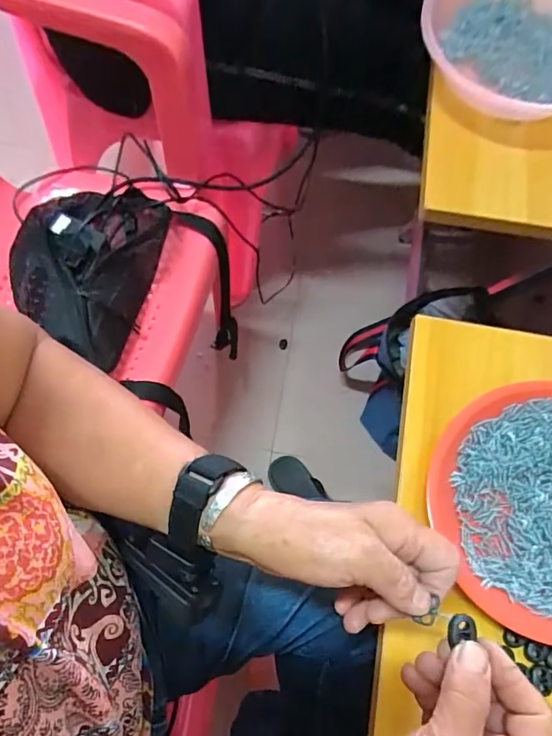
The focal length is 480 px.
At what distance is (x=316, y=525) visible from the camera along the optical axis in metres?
0.245

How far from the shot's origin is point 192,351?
0.988 metres

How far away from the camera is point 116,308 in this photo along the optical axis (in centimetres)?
60.6

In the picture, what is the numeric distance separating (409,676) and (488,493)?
0.167m

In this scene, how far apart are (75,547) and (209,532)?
76mm

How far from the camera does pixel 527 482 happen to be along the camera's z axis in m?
0.368

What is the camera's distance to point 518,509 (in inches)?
14.13

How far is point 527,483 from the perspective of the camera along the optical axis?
0.368 m

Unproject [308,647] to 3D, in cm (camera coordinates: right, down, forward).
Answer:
(2.9, 25.7, 37.5)

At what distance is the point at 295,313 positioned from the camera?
102.2 centimetres

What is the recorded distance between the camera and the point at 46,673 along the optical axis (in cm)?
18.5

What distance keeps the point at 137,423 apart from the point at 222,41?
698mm

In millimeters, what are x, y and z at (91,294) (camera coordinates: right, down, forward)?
(-223, -65, 601)

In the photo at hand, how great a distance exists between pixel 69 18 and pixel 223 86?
0.234 m

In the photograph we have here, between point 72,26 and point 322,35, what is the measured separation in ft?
1.091

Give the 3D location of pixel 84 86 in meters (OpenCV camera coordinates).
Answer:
(-0.269, -0.346, 0.776)

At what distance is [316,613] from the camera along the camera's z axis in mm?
361
